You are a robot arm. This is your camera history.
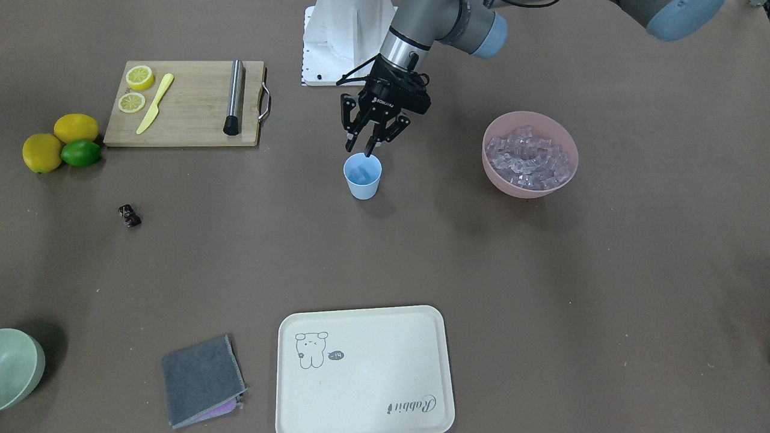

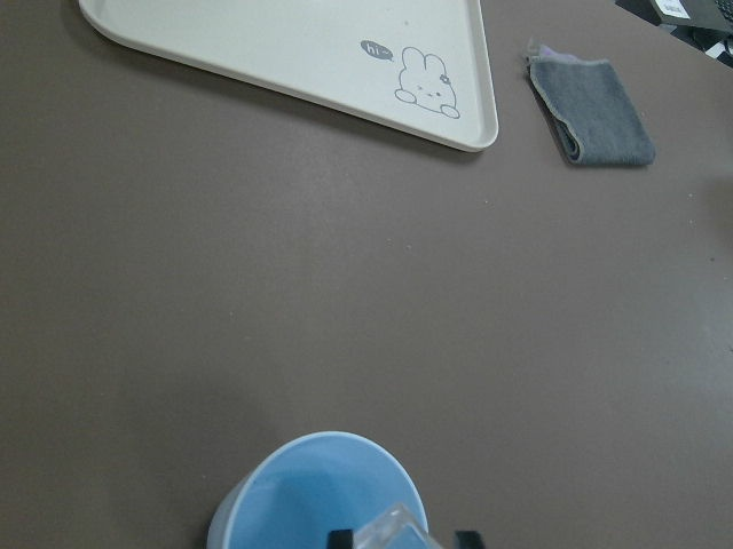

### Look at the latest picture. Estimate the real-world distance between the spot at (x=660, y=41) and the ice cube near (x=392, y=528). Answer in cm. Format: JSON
{"value_cm": 71.8}

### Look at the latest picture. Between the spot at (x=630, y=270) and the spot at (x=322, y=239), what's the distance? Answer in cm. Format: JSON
{"value_cm": 28.3}

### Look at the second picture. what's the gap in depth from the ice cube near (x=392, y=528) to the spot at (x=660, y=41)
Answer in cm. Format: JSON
{"value_cm": 49.0}

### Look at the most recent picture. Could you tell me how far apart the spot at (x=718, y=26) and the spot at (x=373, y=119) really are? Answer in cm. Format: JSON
{"value_cm": 83.2}

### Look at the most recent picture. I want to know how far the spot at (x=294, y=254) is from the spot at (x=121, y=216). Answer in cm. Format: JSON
{"value_cm": 9.5}

